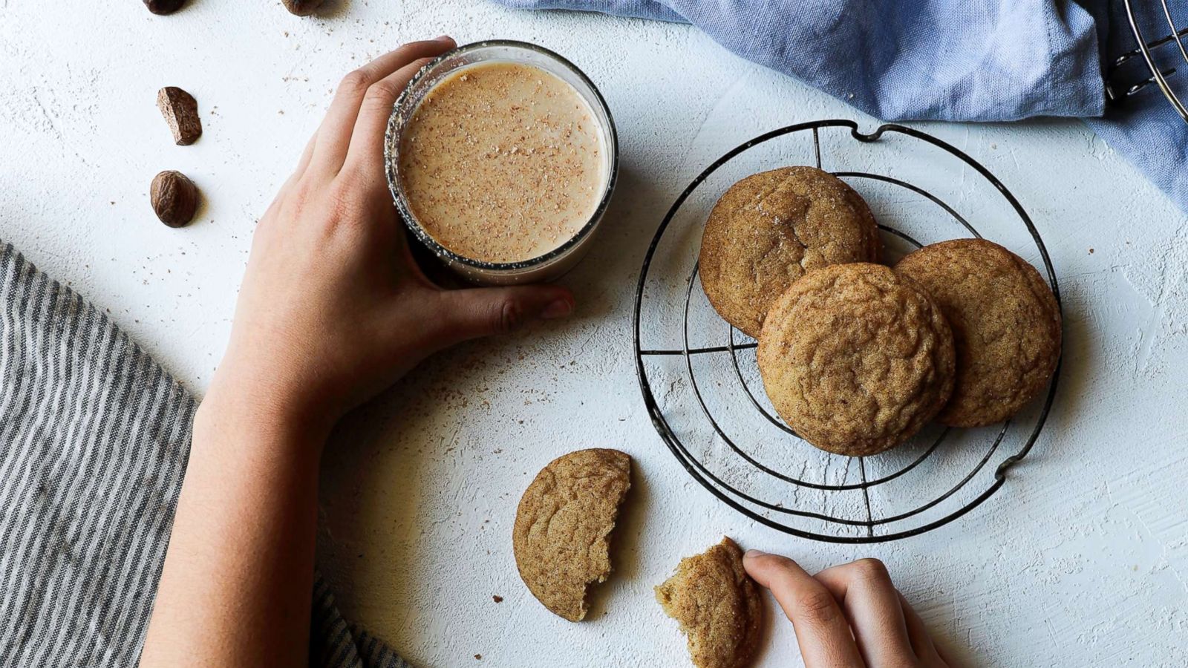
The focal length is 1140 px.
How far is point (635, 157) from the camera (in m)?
0.49
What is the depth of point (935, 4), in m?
0.48
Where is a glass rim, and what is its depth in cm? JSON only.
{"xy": [408, 208], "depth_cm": 42.7}
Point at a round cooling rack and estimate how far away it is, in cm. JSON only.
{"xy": [728, 369], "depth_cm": 48.2}
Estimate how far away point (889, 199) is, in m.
0.49
